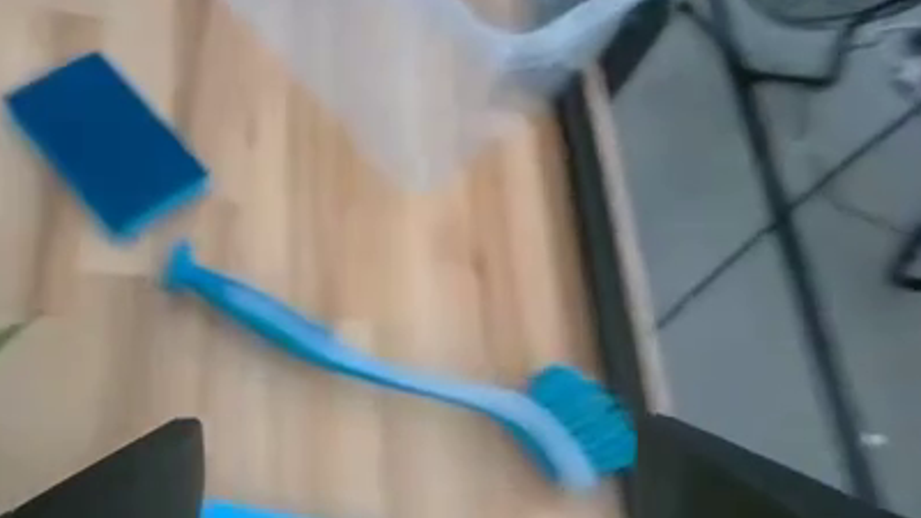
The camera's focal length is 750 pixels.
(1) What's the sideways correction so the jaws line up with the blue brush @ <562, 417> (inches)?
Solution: 3.8in right
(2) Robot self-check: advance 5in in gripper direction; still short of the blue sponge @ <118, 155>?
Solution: yes
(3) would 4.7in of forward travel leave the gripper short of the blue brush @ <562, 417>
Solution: yes
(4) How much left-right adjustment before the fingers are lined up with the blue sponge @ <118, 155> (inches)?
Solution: 5.6in left
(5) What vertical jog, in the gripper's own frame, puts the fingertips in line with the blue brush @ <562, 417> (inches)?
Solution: 5.0in down
